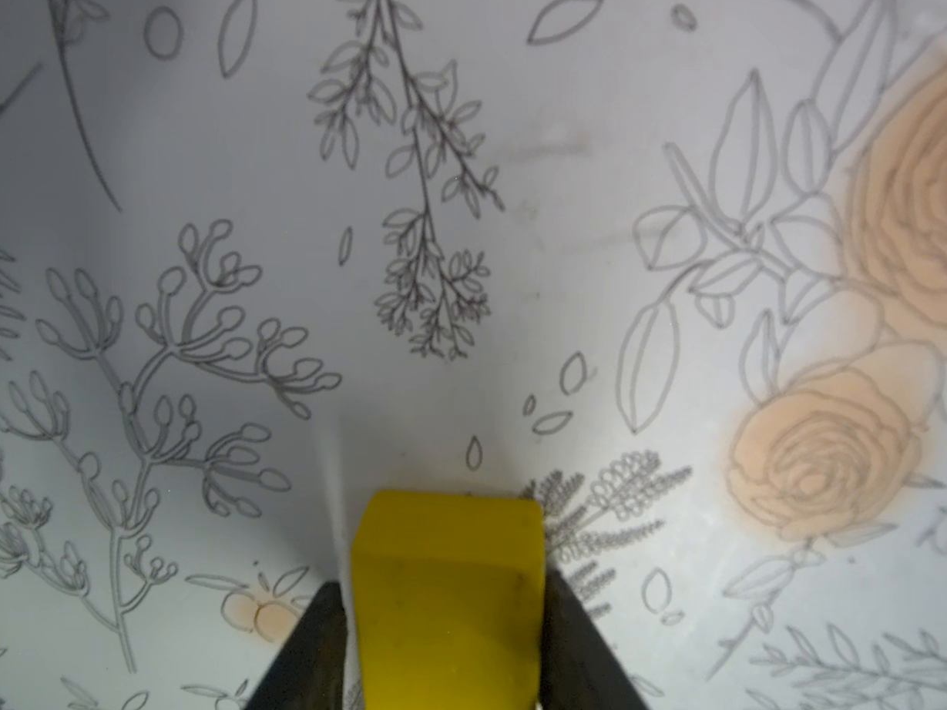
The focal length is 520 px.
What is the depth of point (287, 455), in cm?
9.6
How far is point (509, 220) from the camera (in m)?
0.078
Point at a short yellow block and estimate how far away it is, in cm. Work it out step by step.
Location: (447, 555)
Edge pixels: (357, 631), (539, 631)
Apparent size = 539 − 357 = 182 px
Actual size ≈ 3.0 cm
Depth = focal length × actual size / apparent size = 520 × 3.0 / 182 = 8.6 cm
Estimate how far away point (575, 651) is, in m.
0.074
